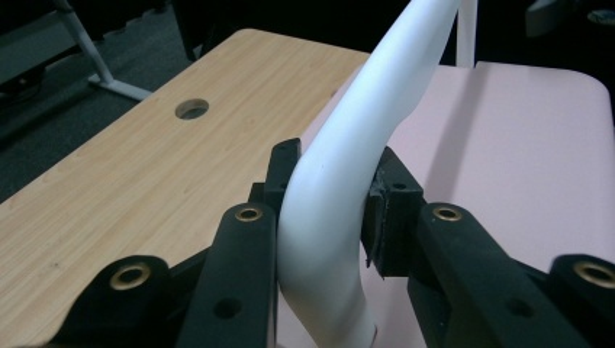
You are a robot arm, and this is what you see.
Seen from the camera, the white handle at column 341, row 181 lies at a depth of eight centimetres.
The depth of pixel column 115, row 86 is one hundred fifty-nine centimetres.
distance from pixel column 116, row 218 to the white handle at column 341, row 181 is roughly thirty-four centimetres
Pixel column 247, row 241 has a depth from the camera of seven centimetres.
